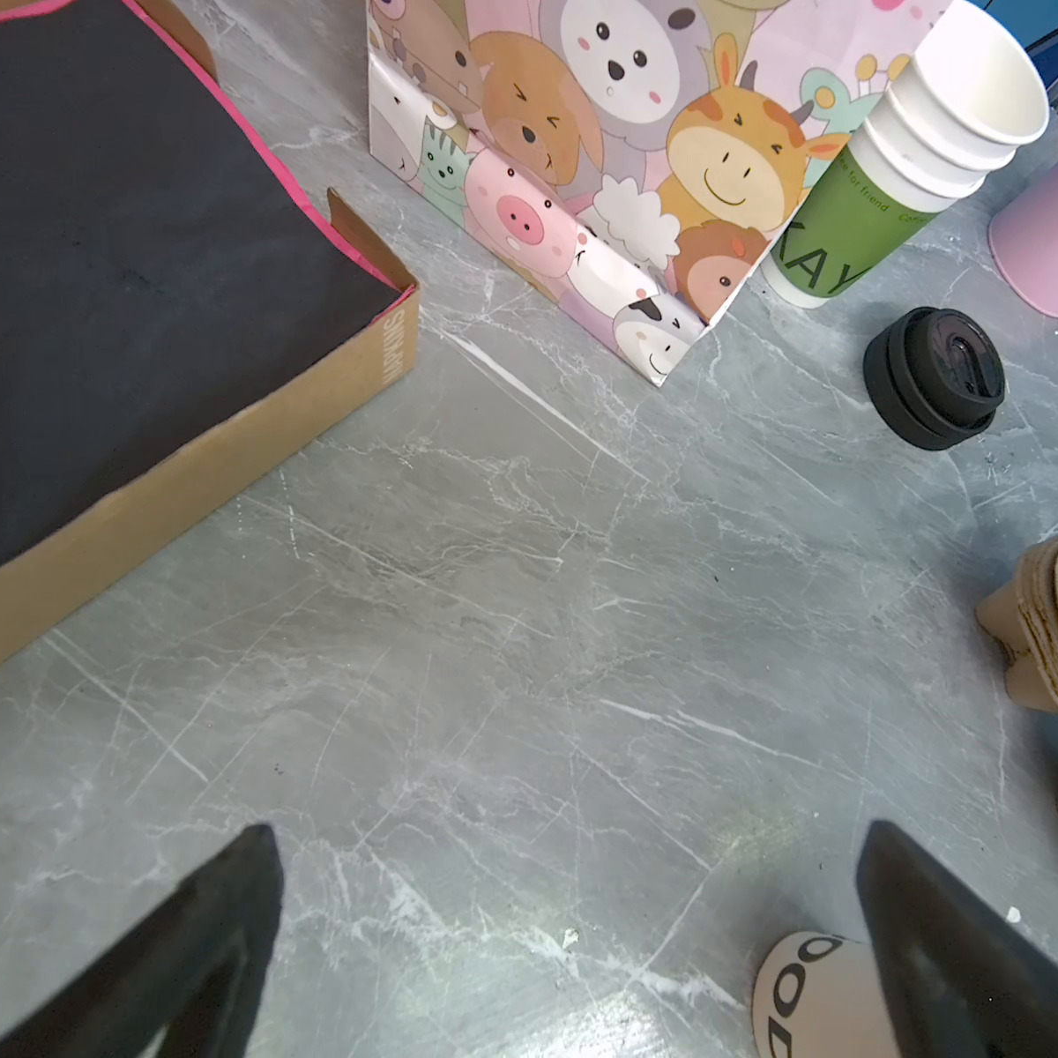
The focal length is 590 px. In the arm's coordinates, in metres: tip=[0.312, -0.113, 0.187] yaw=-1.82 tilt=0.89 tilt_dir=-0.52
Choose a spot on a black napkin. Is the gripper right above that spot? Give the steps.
Black napkin: pixel (23, 274)
Going straight down, the gripper lands at: (448, 804)
Gap right in the image ≈ -0.176 m
Gap up in the image ≈ 0.175 m
Image right, in the arm's axes = (cos(yaw), sin(yaw)) = (cos(-1.82), sin(-1.82)) = (-0.247, -0.969)
Image up, in the arm's axes = (-sin(yaw), cos(yaw)) = (0.969, -0.247)
Move = gap right × image right + gap up × image up = -0.176 × (-0.247, -0.969) + 0.175 × (0.969, -0.247) = (0.213, 0.127) m
Goal = tip + move = (0.312, -0.113) + (0.213, 0.127) = (0.525, 0.014) m
Distance to move = √(0.213² + 0.127²) = 0.248 m
Lined up (within 0.02 m)? 0.248 ≥ 0.02, so no
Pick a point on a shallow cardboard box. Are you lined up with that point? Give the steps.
Shallow cardboard box: pixel (296, 413)
Going straight down, the gripper lands at: (448, 804)
Gap right in the image ≈ -0.076 m
Gap up in the image ≈ 0.142 m
Image right, in the arm's axes = (cos(yaw), sin(yaw)) = (cos(-1.82), sin(-1.82)) = (-0.247, -0.969)
Image up, in the arm's axes = (-sin(yaw), cos(yaw)) = (0.969, -0.247)
Move = gap right × image right + gap up × image up = -0.076 × (-0.247, -0.969) + 0.142 × (0.969, -0.247) = (0.156, 0.039) m
Goal = tip + move = (0.312, -0.113) + (0.156, 0.039) = (0.468, -0.074) m
Distance to move = √(0.156² + 0.039²) = 0.161 m
Lined up (within 0.02 m)? 0.161 ≥ 0.02, so no
